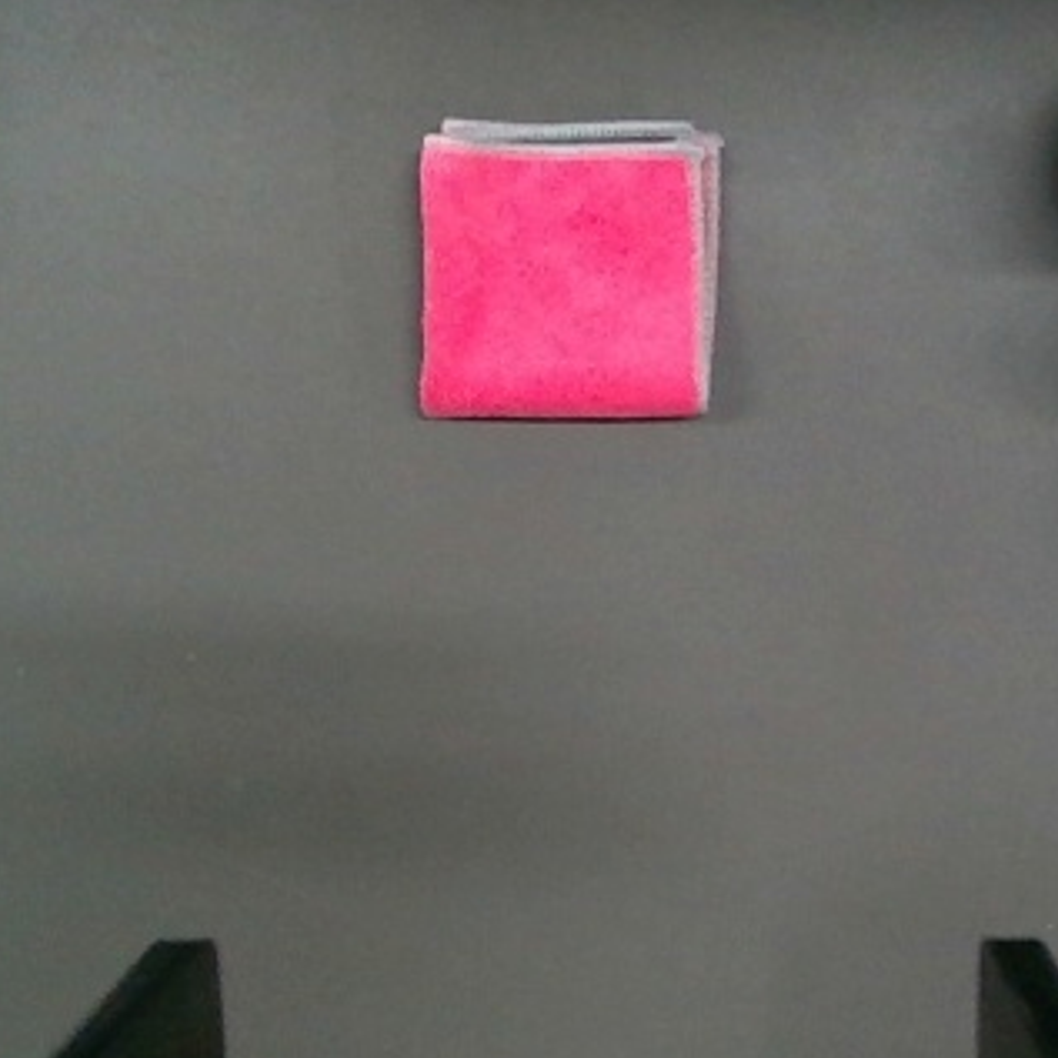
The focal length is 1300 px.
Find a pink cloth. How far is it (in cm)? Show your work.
Location: (565, 238)
Opposite edges: (569, 128), (569, 418)
Span in pixels = 418 - 128 = 290 px
Real span ≈ 12.0 cm
Depth = focal length × real span / span in pixels = 1300 × 12.0 / 290 = 53.8 cm
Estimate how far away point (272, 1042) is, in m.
0.614
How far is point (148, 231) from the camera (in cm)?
55.1
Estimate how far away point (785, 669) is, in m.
0.579
